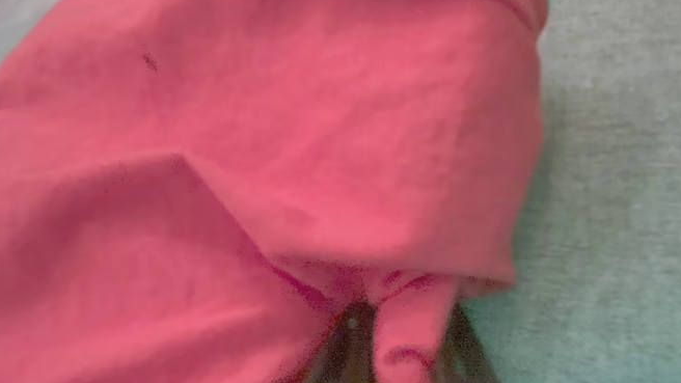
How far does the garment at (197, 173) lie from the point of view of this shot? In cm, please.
9.3 centimeters
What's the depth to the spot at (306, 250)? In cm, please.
7.9 centimeters
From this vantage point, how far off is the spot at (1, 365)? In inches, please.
3.6 inches
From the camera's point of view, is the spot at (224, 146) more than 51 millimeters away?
yes
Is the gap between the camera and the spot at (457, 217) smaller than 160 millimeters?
yes
